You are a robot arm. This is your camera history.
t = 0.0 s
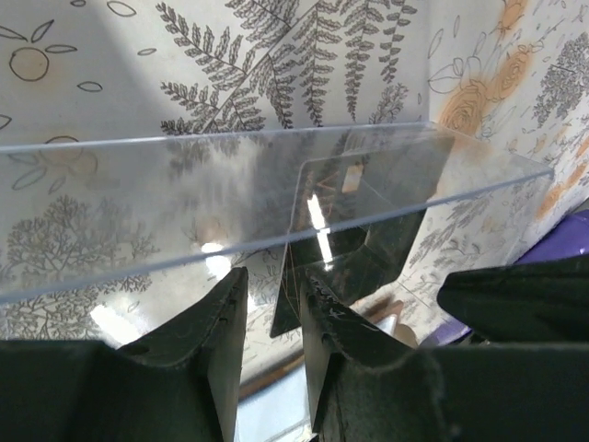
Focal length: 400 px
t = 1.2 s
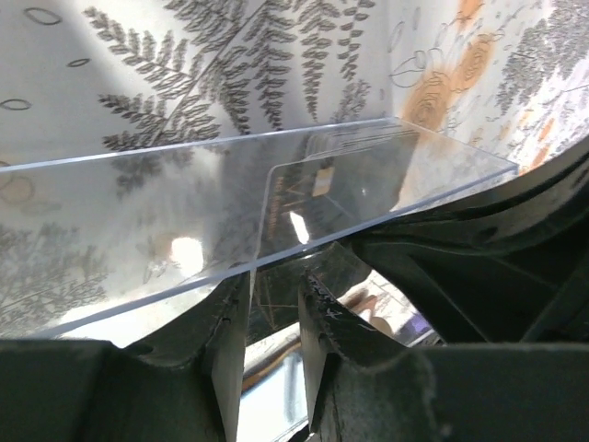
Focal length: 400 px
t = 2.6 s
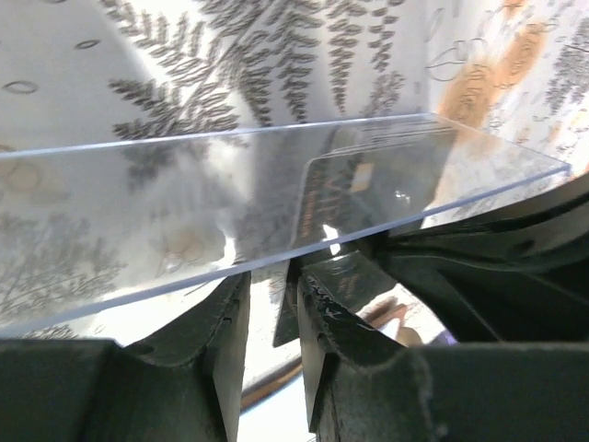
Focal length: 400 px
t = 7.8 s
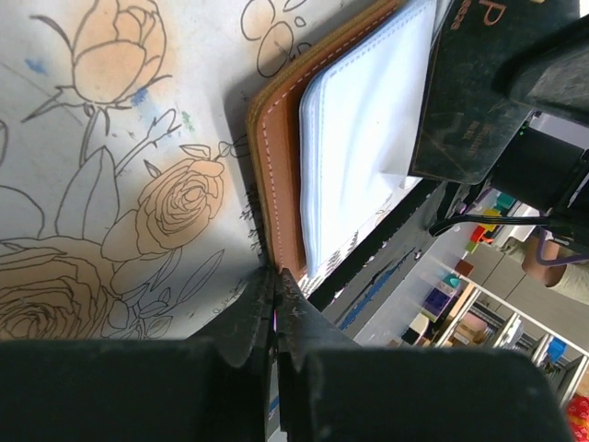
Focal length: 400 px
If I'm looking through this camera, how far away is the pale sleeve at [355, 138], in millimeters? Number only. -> 126
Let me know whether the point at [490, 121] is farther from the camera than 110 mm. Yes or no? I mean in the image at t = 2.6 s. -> Yes
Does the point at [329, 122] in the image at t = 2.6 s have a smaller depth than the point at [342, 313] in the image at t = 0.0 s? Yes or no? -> No
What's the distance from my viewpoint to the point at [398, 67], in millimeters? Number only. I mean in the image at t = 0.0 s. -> 171
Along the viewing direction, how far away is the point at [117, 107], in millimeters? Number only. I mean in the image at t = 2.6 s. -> 104
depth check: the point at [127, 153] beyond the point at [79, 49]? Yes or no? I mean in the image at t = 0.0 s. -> Yes
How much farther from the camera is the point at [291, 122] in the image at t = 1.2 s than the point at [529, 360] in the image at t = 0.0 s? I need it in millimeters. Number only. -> 122
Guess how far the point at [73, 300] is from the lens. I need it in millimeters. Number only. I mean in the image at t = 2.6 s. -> 125
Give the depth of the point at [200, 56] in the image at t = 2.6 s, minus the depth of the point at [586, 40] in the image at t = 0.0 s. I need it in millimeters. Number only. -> -147
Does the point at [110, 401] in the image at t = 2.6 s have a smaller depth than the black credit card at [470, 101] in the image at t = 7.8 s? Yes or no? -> Yes
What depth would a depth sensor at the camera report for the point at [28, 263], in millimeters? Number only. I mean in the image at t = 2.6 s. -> 110
